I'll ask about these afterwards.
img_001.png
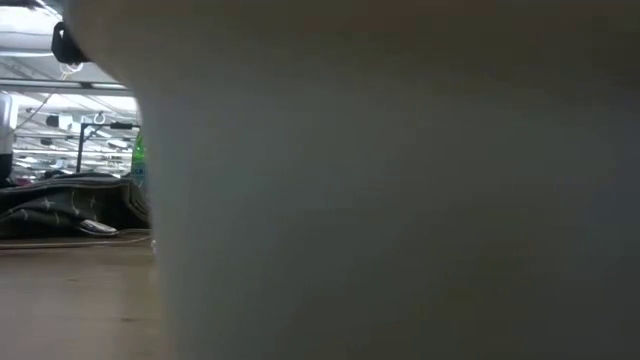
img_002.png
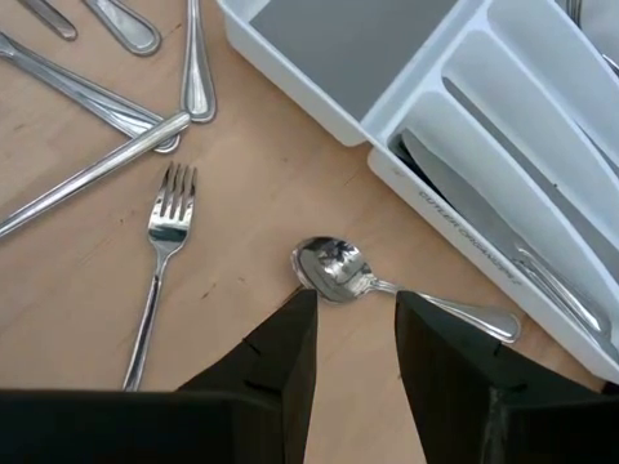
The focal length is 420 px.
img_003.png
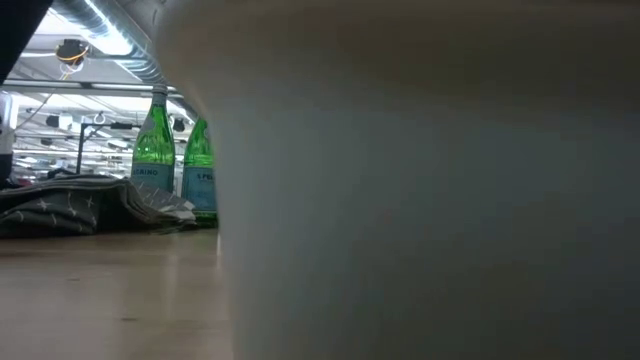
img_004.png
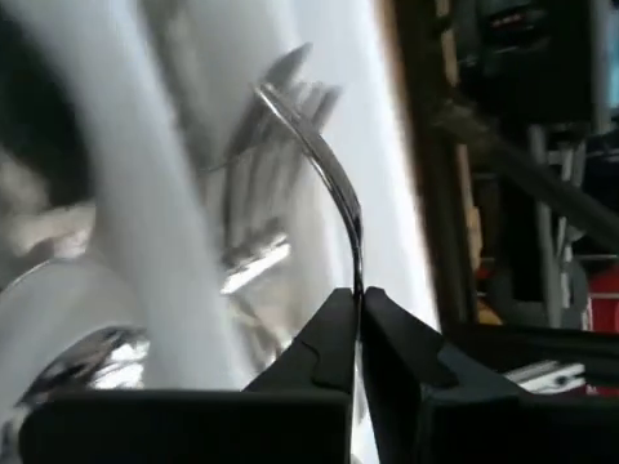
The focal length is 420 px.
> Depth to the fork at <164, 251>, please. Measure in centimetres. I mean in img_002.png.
23.3 centimeters
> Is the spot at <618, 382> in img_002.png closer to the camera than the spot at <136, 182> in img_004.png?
no
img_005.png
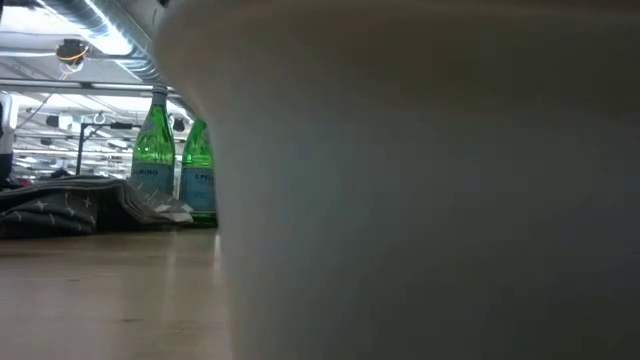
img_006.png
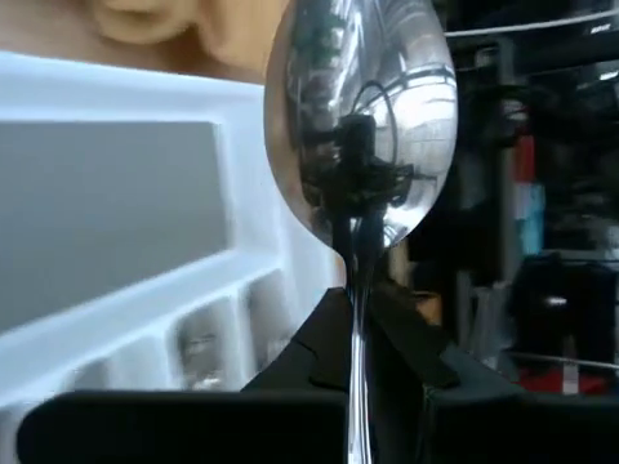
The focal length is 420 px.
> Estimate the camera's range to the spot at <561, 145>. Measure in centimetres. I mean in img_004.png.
64.6 centimeters
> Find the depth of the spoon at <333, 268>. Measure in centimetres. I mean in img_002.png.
24.3 centimeters
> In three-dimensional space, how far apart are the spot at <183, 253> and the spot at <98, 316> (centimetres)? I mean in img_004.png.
2.4 centimeters
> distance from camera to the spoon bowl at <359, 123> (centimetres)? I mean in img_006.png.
9.2 centimeters
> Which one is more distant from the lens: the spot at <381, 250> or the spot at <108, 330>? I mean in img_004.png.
the spot at <381, 250>
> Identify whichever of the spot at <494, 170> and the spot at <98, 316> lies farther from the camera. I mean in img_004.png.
the spot at <494, 170>
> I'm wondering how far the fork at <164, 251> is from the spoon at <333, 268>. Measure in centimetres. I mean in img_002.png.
9.6 centimeters
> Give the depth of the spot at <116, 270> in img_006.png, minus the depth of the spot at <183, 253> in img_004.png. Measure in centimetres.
13.5 centimeters
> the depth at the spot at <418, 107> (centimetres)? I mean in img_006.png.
9.5 centimeters
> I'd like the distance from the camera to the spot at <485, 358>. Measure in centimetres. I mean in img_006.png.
91.3 centimeters
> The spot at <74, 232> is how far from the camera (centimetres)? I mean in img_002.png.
22.4 centimeters
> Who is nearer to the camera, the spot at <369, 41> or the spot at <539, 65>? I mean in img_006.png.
the spot at <369, 41>
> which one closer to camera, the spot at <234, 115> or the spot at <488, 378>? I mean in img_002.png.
the spot at <488, 378>
